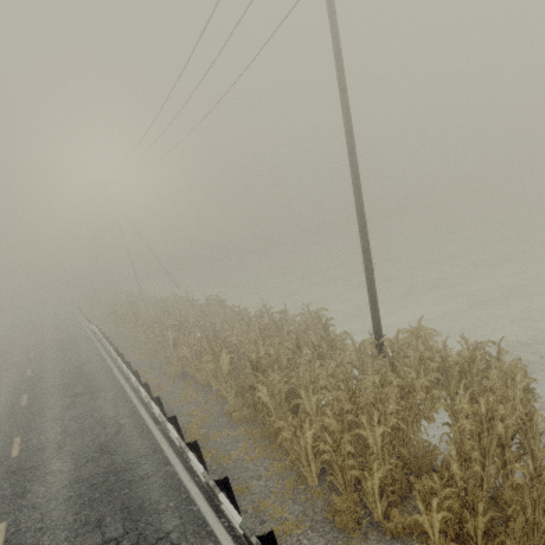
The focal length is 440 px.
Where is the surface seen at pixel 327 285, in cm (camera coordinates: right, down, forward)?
(416, 112, 3247)

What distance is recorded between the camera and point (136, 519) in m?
8.63

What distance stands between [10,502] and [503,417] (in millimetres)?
11195

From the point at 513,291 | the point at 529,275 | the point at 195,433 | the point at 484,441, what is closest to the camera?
the point at 484,441

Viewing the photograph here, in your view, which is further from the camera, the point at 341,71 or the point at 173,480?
the point at 341,71

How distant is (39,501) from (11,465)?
328 cm

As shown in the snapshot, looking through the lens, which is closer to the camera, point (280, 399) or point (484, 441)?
point (484, 441)

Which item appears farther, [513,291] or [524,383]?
[513,291]

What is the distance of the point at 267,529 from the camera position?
746 centimetres

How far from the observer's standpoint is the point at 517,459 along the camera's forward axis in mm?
6923

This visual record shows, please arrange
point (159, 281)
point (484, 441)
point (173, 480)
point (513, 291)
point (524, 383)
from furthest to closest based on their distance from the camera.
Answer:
point (159, 281) > point (513, 291) > point (173, 480) > point (524, 383) > point (484, 441)

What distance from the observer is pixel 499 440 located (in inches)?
272

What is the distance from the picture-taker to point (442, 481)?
601cm

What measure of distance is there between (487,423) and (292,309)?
20.7m

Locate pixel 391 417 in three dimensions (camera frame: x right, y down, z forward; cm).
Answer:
(228, 279, 799)

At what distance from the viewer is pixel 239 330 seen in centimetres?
1951

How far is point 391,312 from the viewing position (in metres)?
20.7

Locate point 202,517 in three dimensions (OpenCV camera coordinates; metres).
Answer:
(-1.31, 4.67, 8.12)

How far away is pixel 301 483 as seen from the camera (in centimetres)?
846

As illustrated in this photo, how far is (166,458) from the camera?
36.0 ft

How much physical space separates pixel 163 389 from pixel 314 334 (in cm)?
598
